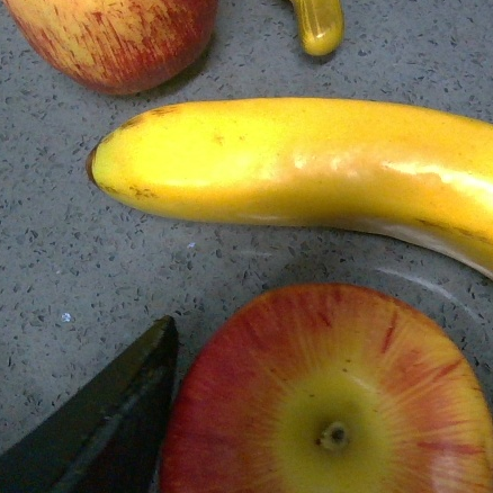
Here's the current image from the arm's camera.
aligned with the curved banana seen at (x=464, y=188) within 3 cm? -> no
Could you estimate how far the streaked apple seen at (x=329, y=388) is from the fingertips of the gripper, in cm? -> 2.3 cm
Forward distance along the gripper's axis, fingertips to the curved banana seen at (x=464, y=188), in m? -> 0.030 m
